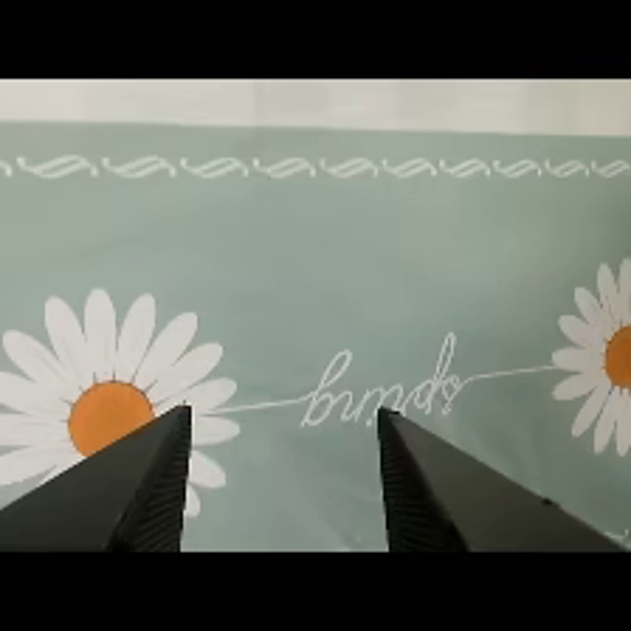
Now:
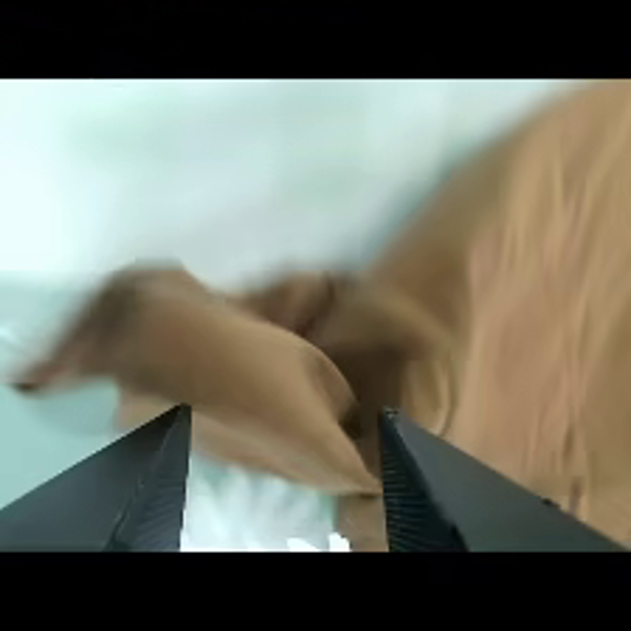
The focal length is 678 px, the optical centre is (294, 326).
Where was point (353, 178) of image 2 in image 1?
out of view
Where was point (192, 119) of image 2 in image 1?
out of view
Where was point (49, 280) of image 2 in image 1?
out of view
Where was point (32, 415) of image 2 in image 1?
out of view
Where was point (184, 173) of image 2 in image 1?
out of view
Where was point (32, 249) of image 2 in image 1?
out of view
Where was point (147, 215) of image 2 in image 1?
out of view
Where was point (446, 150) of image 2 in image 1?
out of view
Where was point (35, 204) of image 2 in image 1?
out of view
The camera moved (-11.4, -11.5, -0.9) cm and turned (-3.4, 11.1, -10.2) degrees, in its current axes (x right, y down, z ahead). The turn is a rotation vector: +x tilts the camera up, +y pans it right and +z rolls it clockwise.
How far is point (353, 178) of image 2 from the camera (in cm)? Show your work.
In image 1: out of view, so can't triangulate
Depth by eye ≈ 27.6 cm
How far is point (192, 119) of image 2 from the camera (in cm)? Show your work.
In image 1: out of view, so can't triangulate
Depth by eye ≈ 23.7 cm
